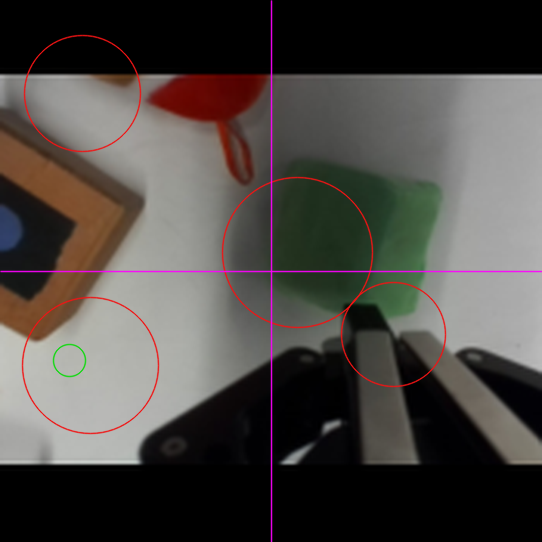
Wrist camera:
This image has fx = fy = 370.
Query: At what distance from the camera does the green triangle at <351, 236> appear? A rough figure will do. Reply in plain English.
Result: It's roughly 193 millimetres from the lens.
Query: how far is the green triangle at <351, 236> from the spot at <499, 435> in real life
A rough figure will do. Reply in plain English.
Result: Close to 132 millimetres.
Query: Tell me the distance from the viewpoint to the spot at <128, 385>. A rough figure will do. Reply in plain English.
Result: Maybe 249 millimetres.
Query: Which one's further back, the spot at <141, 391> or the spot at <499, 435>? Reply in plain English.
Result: The spot at <141, 391> is farther.
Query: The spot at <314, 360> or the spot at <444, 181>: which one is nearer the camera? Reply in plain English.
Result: The spot at <314, 360> is in front.
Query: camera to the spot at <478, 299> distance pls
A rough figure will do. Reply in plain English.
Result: That's 249 millimetres.
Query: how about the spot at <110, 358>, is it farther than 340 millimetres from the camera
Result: no
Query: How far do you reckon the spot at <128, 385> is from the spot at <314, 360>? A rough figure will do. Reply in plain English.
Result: About 182 millimetres.
